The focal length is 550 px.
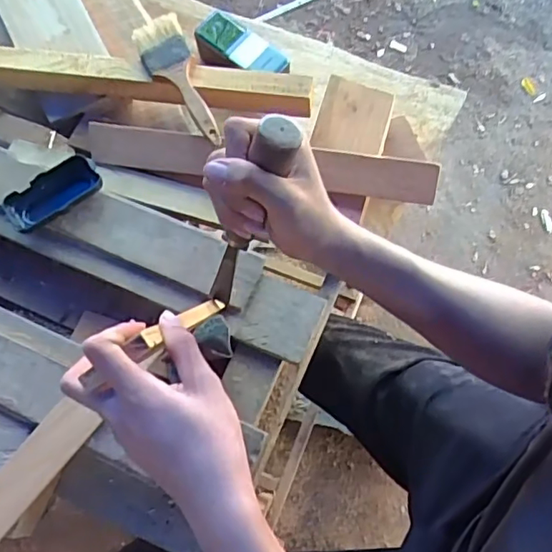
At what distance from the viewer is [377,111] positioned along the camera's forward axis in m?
0.659

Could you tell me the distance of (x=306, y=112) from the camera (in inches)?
26.09

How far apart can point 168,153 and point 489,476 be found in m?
0.499

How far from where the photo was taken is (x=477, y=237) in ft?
4.285

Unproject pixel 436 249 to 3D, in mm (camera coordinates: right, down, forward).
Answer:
(389, -63, 1335)

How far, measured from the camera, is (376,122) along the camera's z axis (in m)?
0.653

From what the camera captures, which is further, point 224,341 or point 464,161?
point 464,161

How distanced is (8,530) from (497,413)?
1.726 ft

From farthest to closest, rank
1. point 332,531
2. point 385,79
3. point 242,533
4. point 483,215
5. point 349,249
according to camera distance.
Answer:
point 483,215 → point 332,531 → point 385,79 → point 349,249 → point 242,533

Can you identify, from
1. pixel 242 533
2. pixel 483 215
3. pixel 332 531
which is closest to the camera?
pixel 242 533

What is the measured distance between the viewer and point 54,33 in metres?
0.741

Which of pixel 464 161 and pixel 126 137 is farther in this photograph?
pixel 464 161

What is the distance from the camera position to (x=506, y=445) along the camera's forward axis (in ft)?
1.881

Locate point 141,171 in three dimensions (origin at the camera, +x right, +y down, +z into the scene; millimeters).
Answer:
(-165, -129, 677)

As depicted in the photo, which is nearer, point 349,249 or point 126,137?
point 349,249

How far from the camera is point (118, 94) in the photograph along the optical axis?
0.694 metres

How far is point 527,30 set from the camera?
1.429 metres

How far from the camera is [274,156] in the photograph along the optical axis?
35.6 cm

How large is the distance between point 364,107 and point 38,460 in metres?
0.529

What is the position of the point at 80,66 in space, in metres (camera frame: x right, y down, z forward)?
(-0.235, -0.252, 0.663)

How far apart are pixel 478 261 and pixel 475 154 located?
0.890 ft

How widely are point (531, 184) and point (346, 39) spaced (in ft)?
1.964

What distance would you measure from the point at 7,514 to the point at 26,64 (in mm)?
508
